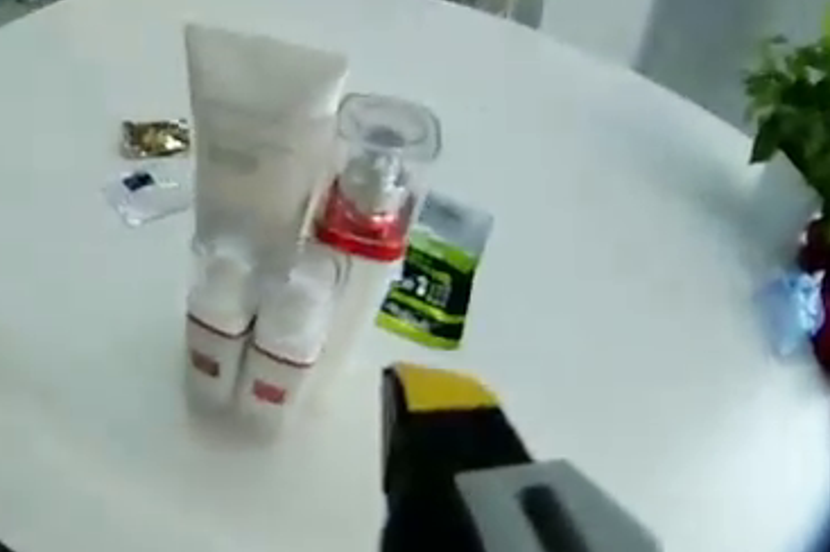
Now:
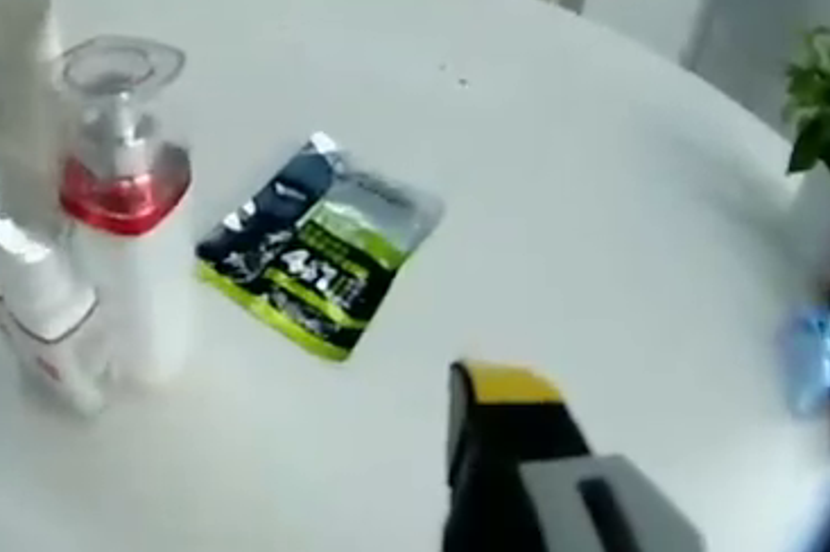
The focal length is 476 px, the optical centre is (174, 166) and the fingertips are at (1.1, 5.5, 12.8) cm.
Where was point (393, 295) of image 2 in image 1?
[475, 294]
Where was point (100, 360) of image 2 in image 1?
[308, 379]
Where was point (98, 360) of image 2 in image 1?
[310, 379]
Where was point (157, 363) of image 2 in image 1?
[339, 376]
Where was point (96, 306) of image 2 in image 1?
[331, 331]
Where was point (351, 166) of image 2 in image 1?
[413, 188]
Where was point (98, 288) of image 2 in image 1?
[332, 314]
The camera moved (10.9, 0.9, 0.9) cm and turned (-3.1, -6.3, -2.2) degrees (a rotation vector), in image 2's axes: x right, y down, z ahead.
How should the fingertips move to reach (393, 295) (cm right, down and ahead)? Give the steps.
In image 1: (475, 294)
Lens distortion: too large to triangulate
Depth ≈ 25.1 cm
Right of the camera ≈ 12.9 cm
Down from the camera ≈ 7.6 cm
Offset = (right, down, depth) - fingertips = (12.9, 7.6, 25.1) - (1.1, 5.5, 12.8) = (11.8, 2.1, 12.3) cm
If I closed now, would that point be between the fingertips? no
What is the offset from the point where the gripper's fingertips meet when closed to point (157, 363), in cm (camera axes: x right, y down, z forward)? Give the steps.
In image 1: (339, 376)
Lens distortion: too large to triangulate
Depth ≈ 19.8 cm
Right of the camera ≈ -0.7 cm
Down from the camera ≈ 8.7 cm
Offset = (right, down, depth) - fingertips = (-0.7, 8.7, 19.8) - (1.1, 5.5, 12.8) = (-1.8, 3.2, 7.0) cm
If I closed now, would that point be between the fingertips? no
